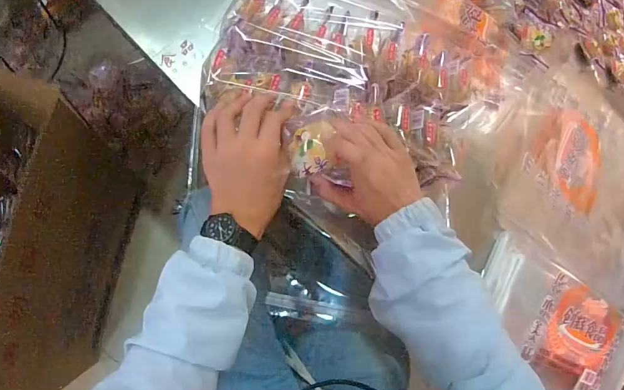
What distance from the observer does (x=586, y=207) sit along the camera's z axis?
567 millimetres

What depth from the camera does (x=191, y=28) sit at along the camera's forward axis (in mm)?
472

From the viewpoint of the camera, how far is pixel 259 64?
16.75 inches

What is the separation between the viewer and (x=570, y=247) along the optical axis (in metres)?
0.55

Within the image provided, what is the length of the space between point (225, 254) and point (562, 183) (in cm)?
56.0

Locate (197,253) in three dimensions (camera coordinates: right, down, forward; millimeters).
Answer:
(-109, 55, 354)

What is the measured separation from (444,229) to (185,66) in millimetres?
373

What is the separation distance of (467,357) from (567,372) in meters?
0.32

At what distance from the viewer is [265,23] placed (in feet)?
1.40

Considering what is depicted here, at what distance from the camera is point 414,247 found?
1.230 ft

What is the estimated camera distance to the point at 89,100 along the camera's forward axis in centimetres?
94.5

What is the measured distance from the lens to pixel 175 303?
0.32 meters

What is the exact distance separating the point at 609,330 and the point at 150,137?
119.5cm

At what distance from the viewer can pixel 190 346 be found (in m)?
0.31

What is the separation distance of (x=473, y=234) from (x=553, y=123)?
274mm

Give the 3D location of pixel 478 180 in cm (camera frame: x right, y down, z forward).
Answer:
(24.3, -2.2, 52.5)

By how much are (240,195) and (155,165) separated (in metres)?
0.76

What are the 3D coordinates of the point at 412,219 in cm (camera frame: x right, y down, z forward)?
(10.5, 2.6, 38.9)
